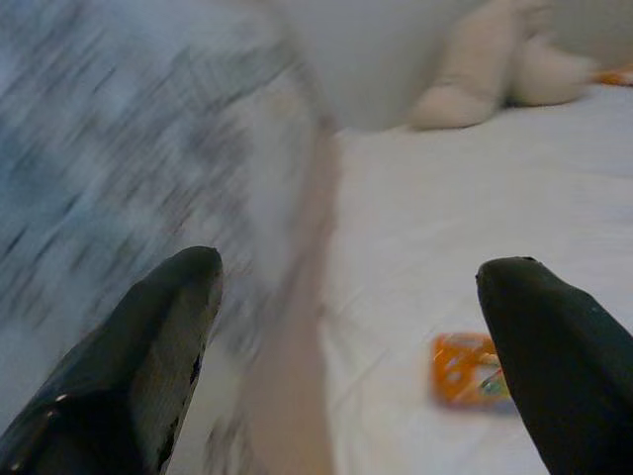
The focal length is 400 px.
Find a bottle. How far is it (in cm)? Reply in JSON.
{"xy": [465, 372], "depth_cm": 31.6}
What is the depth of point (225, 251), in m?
0.305
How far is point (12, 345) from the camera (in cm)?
13.7
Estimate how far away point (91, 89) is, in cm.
22.5
